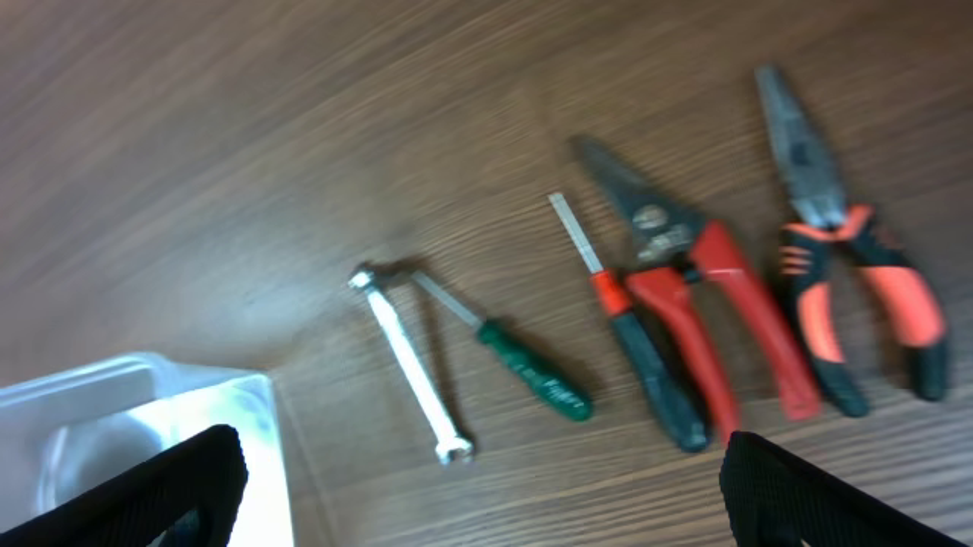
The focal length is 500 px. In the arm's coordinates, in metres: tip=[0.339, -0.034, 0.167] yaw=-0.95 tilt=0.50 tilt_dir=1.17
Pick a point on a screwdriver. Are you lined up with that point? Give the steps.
Screwdriver: at (532, 366)
Where the gripper would land: (575, 335)
Error right in the picture ≈ -0.020 m
Error up in the picture ≈ -0.015 m
Picture right, in the arm's axes = (cos(yaw), sin(yaw)) = (cos(-0.95), sin(-0.95)) = (0.582, -0.813)
Picture up, in the arm's axes = (-sin(yaw), cos(yaw)) = (0.813, 0.582)
Move = error right × picture right + error up × picture up = -0.020 × (0.582, -0.813) + (-0.015) × (0.813, 0.582) = (-0.024, 0.008) m
Target = tip + move = (0.339, -0.034) + (-0.024, 0.008) = (0.315, -0.026) m
Distance to move = √((-0.024)² + 0.008²) = 0.025 m
Lined up (within 0.02 m)? 0.025 ≥ 0.02, so no
